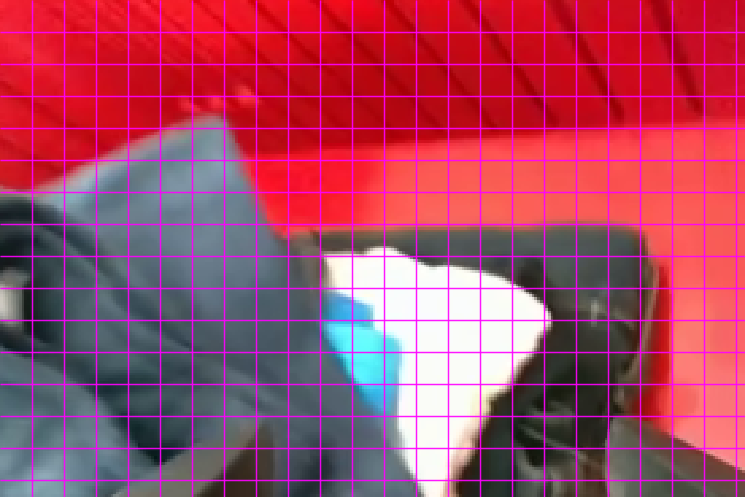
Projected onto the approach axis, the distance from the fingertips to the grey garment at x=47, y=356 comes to 4.8 centimetres.
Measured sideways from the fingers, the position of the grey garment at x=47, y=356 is 9.5 centimetres left.
